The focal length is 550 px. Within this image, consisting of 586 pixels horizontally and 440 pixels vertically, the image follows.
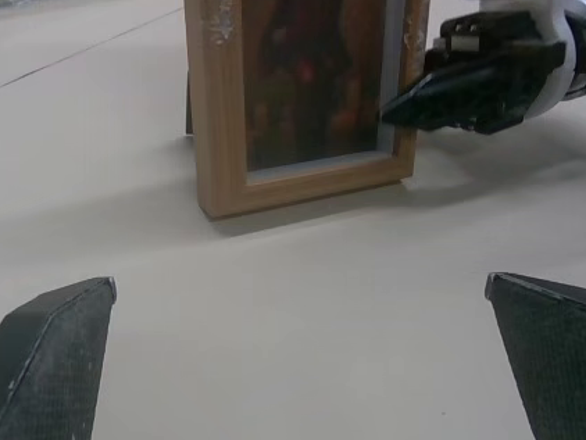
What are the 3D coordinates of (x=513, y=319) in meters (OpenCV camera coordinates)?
(0.037, 0.017, 0.096)

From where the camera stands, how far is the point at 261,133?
26.1cm

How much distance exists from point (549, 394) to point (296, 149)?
0.20 m

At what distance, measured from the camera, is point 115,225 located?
0.835 feet

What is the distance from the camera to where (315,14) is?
0.25m

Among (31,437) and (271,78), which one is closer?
(31,437)

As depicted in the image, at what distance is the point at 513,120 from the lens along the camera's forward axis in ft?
0.96

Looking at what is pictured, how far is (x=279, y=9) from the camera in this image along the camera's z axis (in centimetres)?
24.3

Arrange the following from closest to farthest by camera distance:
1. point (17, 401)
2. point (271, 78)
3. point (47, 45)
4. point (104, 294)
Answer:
point (17, 401) → point (104, 294) → point (271, 78) → point (47, 45)

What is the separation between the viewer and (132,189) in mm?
276

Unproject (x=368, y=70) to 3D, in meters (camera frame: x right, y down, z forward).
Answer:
(0.036, -0.073, 0.275)

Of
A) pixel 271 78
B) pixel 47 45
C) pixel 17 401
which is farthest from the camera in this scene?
pixel 47 45

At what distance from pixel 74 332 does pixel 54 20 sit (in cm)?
42.7

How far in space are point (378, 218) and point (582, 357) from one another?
0.699 ft

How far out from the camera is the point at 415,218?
29.4 centimetres

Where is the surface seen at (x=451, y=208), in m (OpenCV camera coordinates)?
(0.085, -0.006, 0.304)

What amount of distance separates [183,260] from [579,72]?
228 millimetres

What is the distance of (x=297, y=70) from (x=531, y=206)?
0.499 feet

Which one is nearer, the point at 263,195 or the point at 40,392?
the point at 40,392

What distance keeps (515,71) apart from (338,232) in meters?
0.12

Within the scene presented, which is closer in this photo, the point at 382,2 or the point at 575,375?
the point at 575,375

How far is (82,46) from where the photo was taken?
0.40 metres

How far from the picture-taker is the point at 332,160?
28.2 cm
